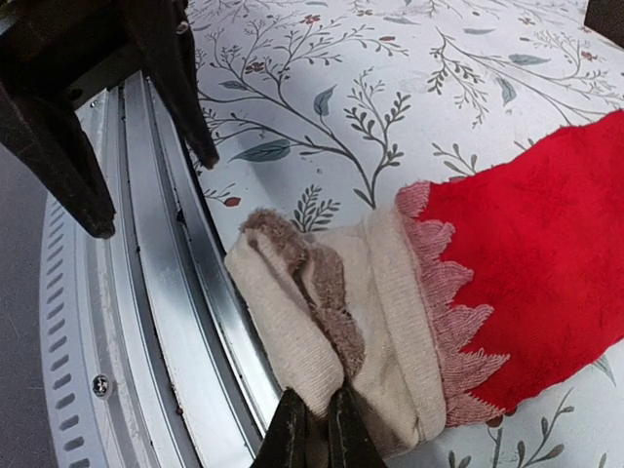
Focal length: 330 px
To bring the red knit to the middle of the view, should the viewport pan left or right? Right.
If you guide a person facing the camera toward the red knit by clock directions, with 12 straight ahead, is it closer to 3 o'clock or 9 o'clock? 9 o'clock.
